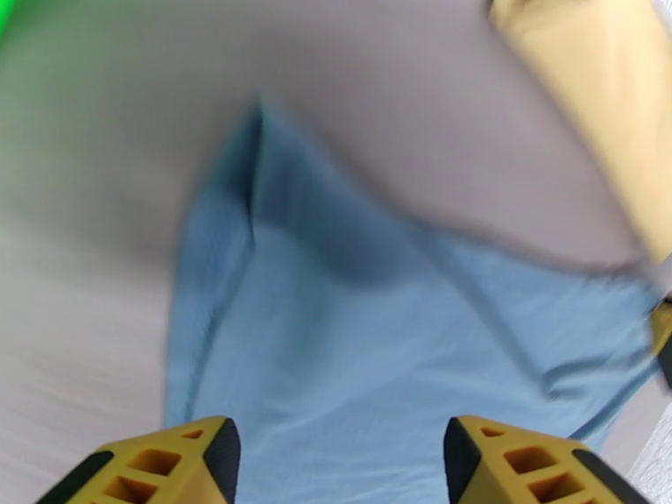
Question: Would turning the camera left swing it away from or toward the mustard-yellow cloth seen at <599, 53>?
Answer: away from

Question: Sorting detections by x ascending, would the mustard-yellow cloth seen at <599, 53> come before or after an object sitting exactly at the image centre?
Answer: after

